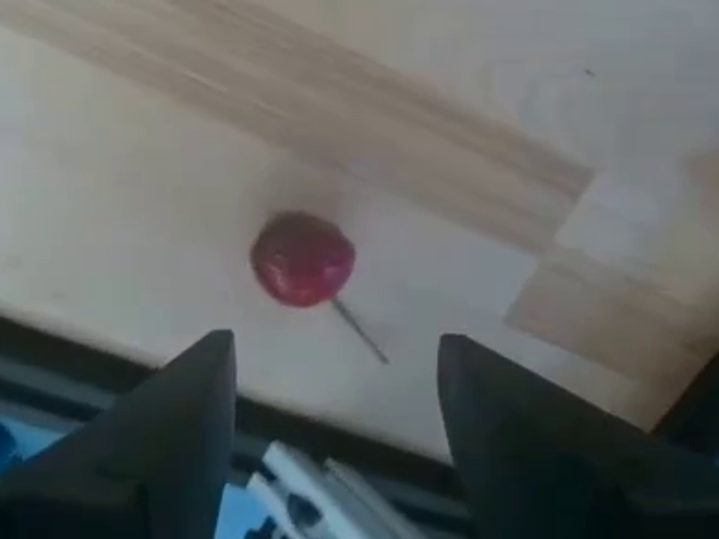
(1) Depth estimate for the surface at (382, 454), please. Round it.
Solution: 19 cm.
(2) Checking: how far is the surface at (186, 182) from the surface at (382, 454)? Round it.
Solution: 11 cm.
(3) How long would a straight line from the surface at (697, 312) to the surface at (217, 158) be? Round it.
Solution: 14 cm.
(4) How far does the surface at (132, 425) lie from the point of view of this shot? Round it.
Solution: 6 cm.
